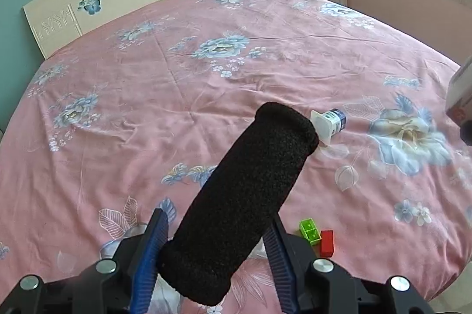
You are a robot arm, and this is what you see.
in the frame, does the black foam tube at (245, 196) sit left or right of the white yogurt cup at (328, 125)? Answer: left
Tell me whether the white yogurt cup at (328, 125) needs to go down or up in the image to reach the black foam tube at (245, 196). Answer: down
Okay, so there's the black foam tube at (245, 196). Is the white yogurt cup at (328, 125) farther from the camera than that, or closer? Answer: farther
